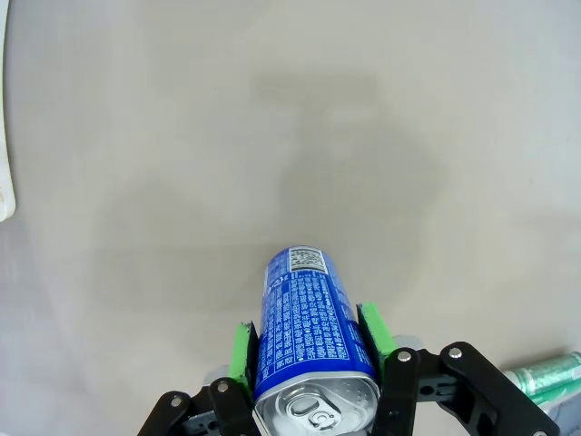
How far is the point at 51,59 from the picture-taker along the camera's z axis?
18.2cm

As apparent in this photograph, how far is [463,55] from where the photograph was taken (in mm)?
196

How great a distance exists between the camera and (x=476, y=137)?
0.21 m

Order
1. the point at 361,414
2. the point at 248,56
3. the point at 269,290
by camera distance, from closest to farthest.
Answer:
the point at 361,414 < the point at 269,290 < the point at 248,56

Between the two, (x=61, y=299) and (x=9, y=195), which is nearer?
(x=9, y=195)

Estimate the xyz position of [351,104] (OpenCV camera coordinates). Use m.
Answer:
(0.039, -0.078, 0.206)

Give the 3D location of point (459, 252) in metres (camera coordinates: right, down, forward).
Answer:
(0.133, 0.023, 0.239)

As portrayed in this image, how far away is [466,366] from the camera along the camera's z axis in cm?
8.8

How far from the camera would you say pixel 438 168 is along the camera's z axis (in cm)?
22.0

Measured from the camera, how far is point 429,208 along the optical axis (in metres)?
0.23

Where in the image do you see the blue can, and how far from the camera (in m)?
(309, 318), 0.125 m

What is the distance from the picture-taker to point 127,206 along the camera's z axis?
0.718ft

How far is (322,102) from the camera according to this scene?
0.20 metres

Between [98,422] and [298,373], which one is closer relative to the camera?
[298,373]

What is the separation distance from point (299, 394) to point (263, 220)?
145 mm

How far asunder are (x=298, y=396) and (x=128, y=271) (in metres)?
0.19

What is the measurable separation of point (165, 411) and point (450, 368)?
92mm

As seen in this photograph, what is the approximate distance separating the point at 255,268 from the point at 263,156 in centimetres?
8.0
